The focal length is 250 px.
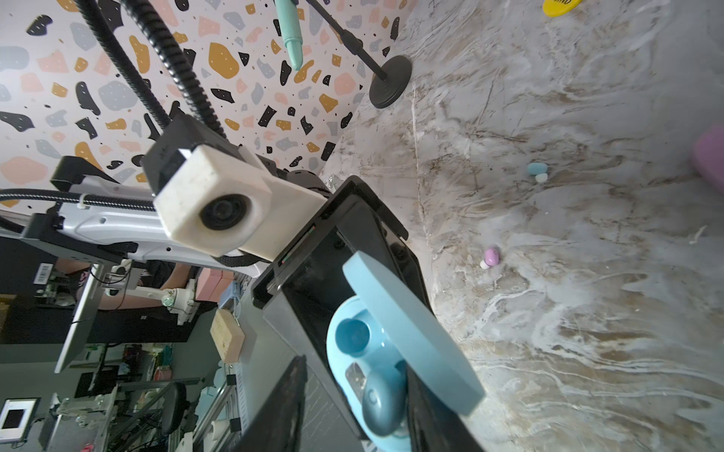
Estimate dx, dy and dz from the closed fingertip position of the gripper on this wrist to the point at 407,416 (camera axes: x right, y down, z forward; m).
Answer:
(0.019, 0.014, -0.004)

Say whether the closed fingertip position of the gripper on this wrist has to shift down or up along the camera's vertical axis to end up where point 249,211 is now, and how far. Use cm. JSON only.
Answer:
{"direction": "up", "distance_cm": 5.5}

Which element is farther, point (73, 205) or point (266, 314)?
point (73, 205)

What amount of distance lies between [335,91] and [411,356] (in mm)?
732

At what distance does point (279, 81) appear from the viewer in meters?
0.629

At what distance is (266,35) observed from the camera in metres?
0.574

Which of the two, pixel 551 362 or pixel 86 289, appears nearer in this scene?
pixel 551 362

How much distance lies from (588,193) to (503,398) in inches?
9.29

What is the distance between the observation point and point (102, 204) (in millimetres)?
260

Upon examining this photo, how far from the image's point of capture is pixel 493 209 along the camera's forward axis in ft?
1.149

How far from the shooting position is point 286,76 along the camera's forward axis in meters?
0.631

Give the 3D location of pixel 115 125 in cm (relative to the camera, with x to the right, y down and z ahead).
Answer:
(-51.5, -19.6, 53.7)

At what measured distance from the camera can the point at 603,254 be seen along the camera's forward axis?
0.259 metres

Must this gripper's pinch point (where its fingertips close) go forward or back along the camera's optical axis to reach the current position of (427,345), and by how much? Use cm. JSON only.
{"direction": "back", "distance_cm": 1.7}

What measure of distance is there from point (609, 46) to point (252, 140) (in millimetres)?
687

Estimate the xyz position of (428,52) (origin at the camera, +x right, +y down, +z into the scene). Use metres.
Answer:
(0.149, -0.338, 0.530)

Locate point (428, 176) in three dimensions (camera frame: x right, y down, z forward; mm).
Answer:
(125, -78, 444)

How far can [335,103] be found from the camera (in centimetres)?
71.3

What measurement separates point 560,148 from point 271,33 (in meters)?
0.610

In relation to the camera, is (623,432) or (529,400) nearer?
(623,432)

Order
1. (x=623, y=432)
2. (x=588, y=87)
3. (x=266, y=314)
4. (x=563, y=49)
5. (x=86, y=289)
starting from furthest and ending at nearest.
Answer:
(x=86, y=289), (x=563, y=49), (x=588, y=87), (x=623, y=432), (x=266, y=314)

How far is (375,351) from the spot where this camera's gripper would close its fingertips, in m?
0.011

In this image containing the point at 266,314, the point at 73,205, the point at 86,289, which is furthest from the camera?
the point at 86,289

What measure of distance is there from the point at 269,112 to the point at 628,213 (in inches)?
27.22

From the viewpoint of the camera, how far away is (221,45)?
0.550 m

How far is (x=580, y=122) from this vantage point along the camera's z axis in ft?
1.000

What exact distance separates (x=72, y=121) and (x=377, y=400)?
756 mm
